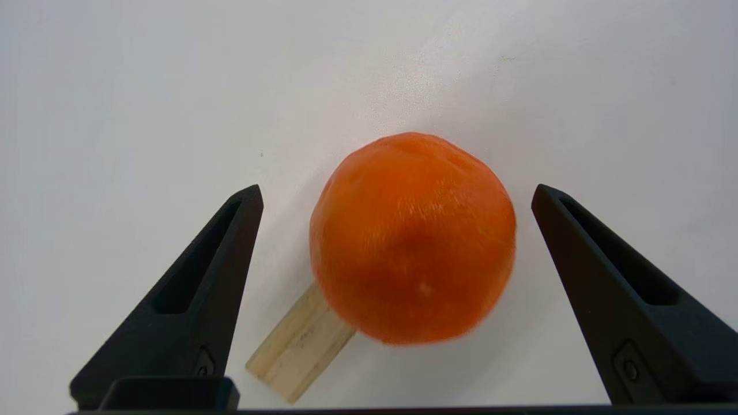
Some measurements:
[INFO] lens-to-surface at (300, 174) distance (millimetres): 178
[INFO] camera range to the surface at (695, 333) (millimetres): 68
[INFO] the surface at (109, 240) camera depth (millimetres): 186
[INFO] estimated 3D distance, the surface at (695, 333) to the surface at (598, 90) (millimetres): 131
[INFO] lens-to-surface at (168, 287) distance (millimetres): 81
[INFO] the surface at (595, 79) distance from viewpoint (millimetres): 166
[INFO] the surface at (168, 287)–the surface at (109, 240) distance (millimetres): 138
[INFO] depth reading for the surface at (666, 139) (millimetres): 167
